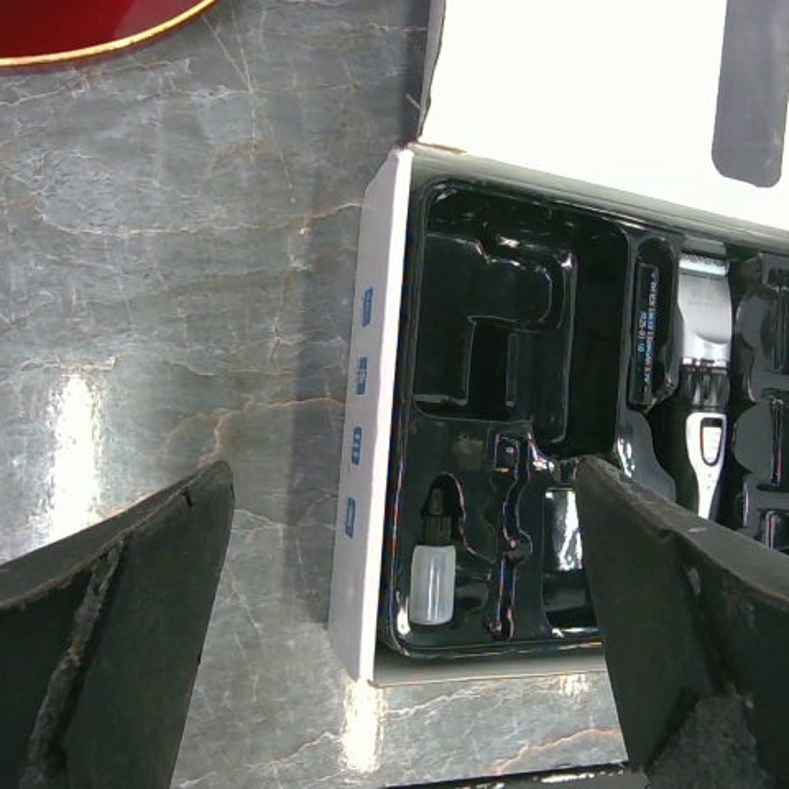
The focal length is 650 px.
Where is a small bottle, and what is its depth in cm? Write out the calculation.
Location: (431, 599)
Opposite edges: (429, 625), (440, 491)
Apparent size = sqrt((440 - 429)**2 + (625 - 491)**2) = 134 px
Real size ~ 5.4 cm
Depth = focal length * real size / apparent size = 650 * 5.4 / 134 = 26.2 cm
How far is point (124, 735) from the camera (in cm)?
9.2
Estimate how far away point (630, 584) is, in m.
0.113
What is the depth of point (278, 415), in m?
0.290
